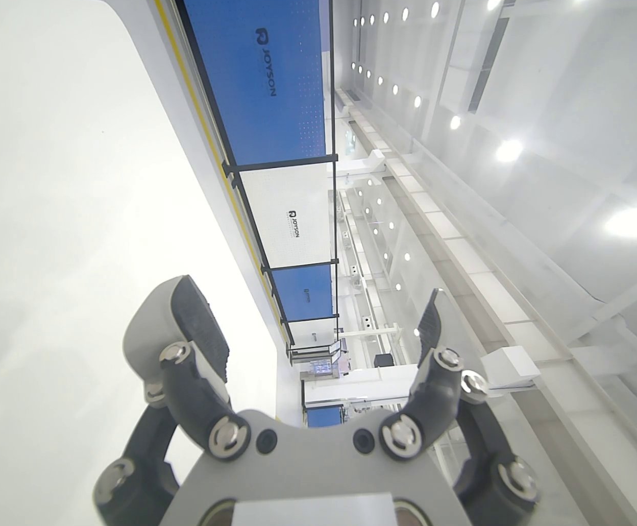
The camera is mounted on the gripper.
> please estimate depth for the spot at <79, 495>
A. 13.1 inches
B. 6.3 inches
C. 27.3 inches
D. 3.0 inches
B. 6.3 inches
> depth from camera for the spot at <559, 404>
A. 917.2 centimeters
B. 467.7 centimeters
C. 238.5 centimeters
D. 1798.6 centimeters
C. 238.5 centimeters
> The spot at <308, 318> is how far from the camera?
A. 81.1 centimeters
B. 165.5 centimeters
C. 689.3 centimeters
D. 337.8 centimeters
D. 337.8 centimeters
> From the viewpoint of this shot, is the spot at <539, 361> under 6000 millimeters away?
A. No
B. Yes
B. Yes
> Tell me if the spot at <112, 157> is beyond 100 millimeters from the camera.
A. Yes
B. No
A. Yes
